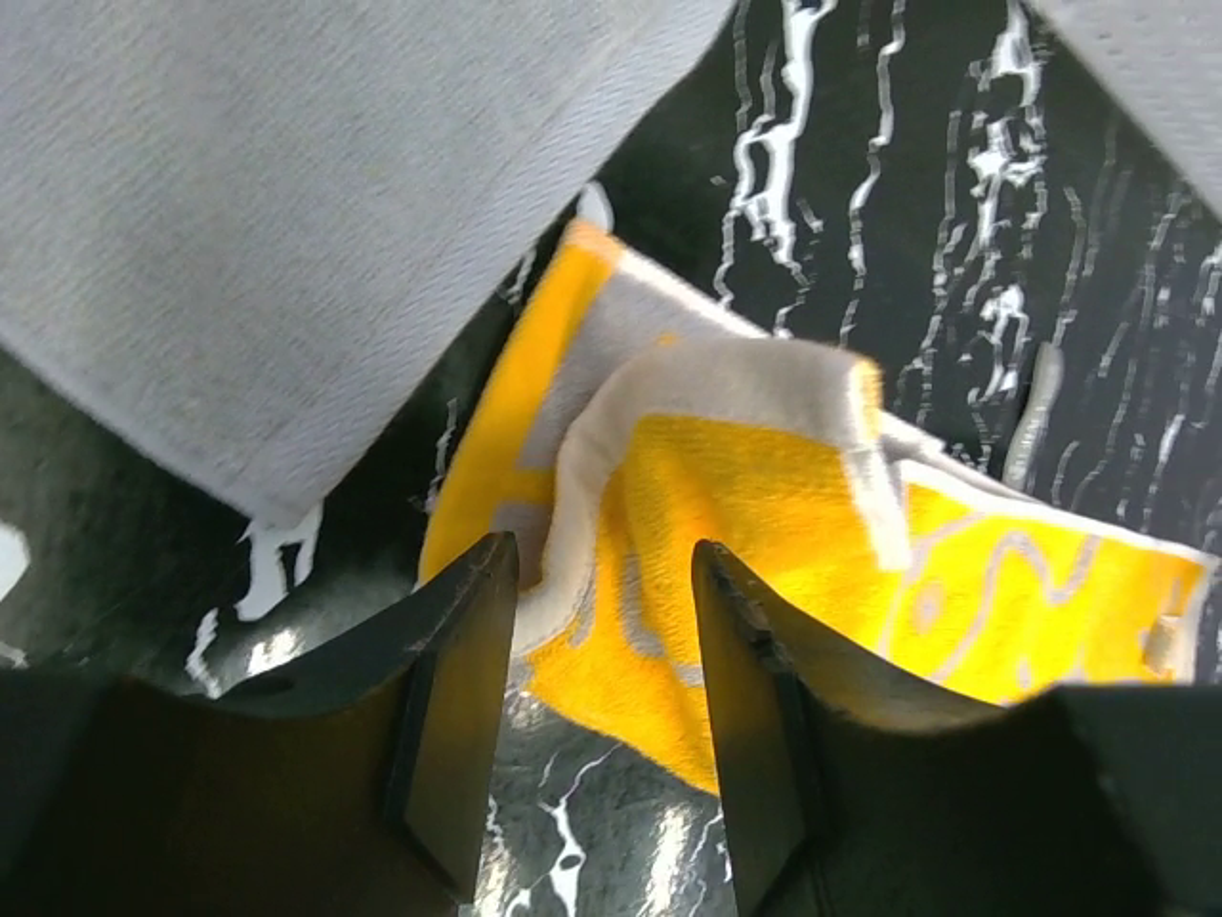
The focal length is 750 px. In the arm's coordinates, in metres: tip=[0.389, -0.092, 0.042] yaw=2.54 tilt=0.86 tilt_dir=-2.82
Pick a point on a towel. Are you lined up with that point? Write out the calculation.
Towel: pixel (642, 425)
Going straight down, the gripper lands at: (567, 543)
Gap right in the image ≈ 0.010 m
Gap up in the image ≈ 0.026 m
Image right, in the arm's axes = (cos(yaw), sin(yaw)) = (cos(2.54), sin(2.54)) = (-0.824, 0.566)
Image up, in the arm's axes = (-sin(yaw), cos(yaw)) = (-0.566, -0.824)
Move = gap right × image right + gap up × image up = 0.010 × (-0.824, 0.566) + 0.026 × (-0.566, -0.824) = (-0.023, -0.016) m
New position = tip + move = (0.389, -0.092) + (-0.023, -0.016) = (0.366, -0.108) m
Distance to move = √((-0.023)² + (-0.016)²) = 0.028 m
Lined up (within 0.02 m)? 0.028 ≥ 0.02, so no
